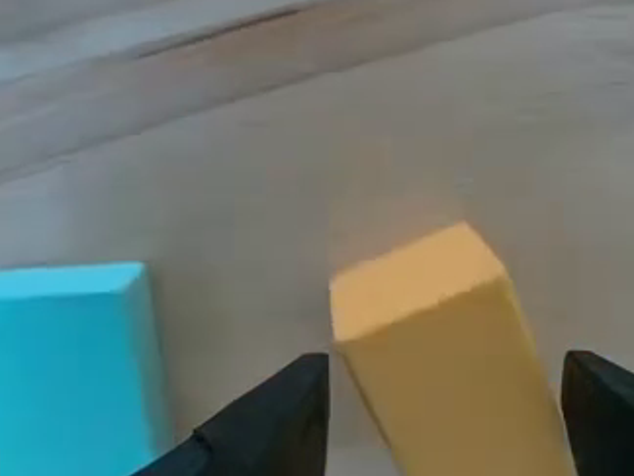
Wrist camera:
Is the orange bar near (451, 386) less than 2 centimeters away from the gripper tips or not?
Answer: Yes.
